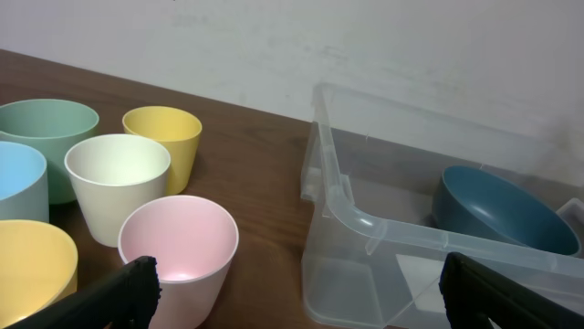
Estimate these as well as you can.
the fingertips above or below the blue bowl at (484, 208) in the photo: below
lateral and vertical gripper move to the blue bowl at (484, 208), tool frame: 28 cm to the right, 17 cm down
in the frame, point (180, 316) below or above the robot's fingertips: below
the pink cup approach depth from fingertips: 12 cm
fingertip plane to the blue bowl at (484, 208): 29 cm
